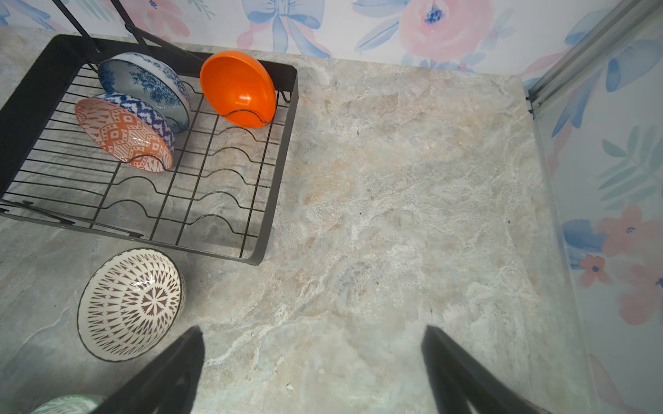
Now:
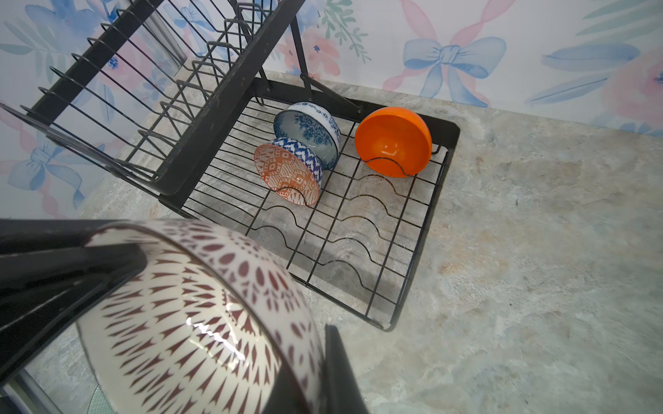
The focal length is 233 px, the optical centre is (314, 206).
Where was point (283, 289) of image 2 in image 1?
moved
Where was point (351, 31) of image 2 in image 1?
out of view
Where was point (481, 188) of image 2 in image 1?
[331, 126]
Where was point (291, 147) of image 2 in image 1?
[115, 100]
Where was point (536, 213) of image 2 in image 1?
[372, 138]
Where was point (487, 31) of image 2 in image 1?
out of view
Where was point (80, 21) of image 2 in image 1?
out of view
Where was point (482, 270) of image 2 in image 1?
[338, 192]
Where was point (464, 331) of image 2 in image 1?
[329, 245]
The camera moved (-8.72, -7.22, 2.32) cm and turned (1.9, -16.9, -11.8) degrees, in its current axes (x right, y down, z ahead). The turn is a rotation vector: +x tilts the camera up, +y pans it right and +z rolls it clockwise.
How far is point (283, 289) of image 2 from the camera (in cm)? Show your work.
In image 1: it moved, so can't triangulate
Depth by eye ≈ 7.3 cm
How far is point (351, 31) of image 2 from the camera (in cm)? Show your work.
In image 1: out of view, so can't triangulate
Depth by eye ≈ 40.7 cm
